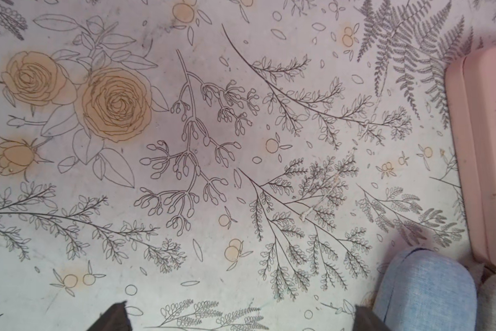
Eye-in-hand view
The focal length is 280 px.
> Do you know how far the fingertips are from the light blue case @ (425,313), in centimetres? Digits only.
14.8
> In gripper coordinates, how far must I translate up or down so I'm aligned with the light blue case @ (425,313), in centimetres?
7.8 down
